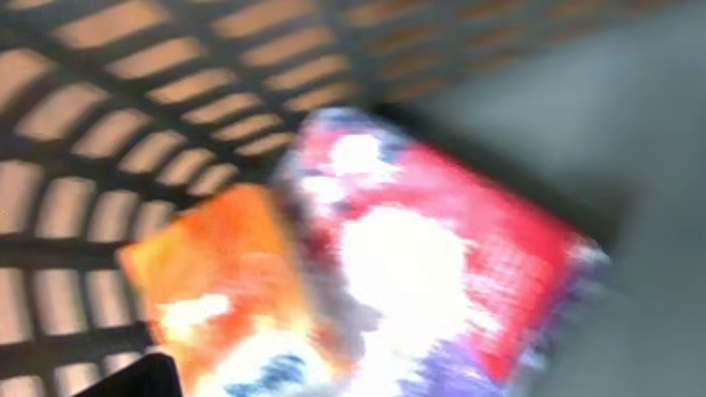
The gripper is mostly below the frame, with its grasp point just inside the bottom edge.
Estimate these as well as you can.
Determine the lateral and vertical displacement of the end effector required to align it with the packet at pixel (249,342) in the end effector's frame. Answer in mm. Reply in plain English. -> It's 65 mm to the left and 69 mm down in the gripper's frame.
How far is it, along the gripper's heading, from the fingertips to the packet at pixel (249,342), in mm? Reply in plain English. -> About 88 mm along the axis.
